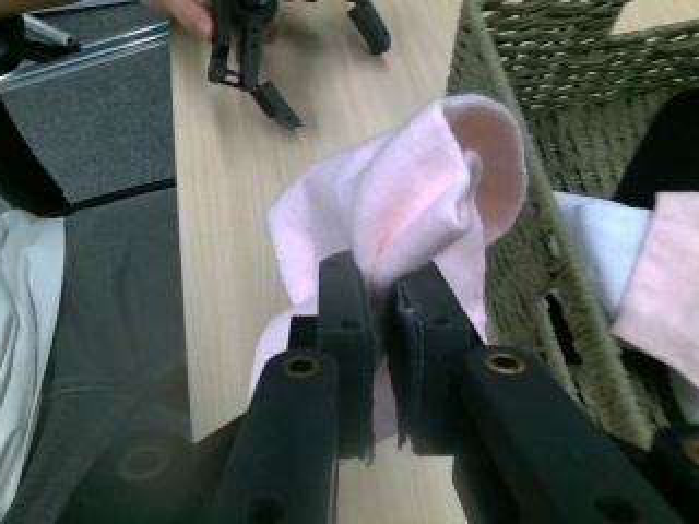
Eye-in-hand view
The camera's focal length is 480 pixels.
> What depth would a depth sensor at the camera report for the pink sock @ (416, 206)? (Unit: mm) A rough figure will do. Leave out the unit.
99
> Could you work out the distance between the pink sock @ (416, 206) and the surface at (219, 79)? (Unit: mm) A rough figure will do. Leave out the unit.
269
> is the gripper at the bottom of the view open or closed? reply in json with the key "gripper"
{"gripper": "closed"}
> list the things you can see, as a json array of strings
["black gripper", "pink fabric item", "light wood table", "green woven basket", "folded cloth items in the basket", "second black gripper", "person's hand", "grey carpet"]
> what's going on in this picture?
a black gripper is holding a piece of pink fabric over a light wood table, next to a green woven basket with more folded cloth in it, while part of another black gripper and someone's hand show at the top.
